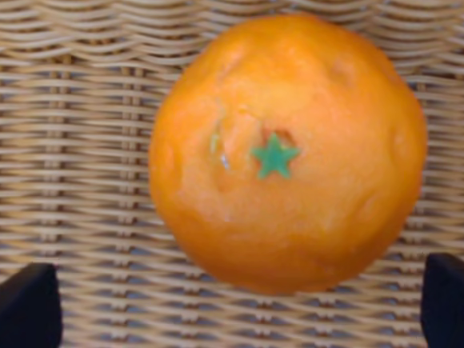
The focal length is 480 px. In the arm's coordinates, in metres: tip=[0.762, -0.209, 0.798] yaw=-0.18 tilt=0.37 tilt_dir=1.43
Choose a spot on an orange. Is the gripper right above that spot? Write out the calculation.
Orange: at (289, 153)
Going straight down, the gripper lands at: (243, 281)
Offset right in the image: about 0.010 m
Offset up in the image: about 0.032 m
Image right, in the arm's axes = (cos(yaw), sin(yaw)) = (cos(-0.18), sin(-0.18)) = (0.984, -0.179)
Image up, in the arm's axes = (-sin(yaw), cos(yaw)) = (0.179, 0.984)
Move = offset right * image right + offset up * image up = 0.010 * (0.984, -0.179) + 0.032 * (0.179, 0.984) = (0.016, 0.030) m
New position = tip + move = (0.762, -0.209) + (0.016, 0.030) = (0.778, -0.179) m
Length of the move = sqrt(0.016^2 + 0.030^2) = 0.034 m
Lined up (within 0.02 m)? 0.034 >= 0.02, so no
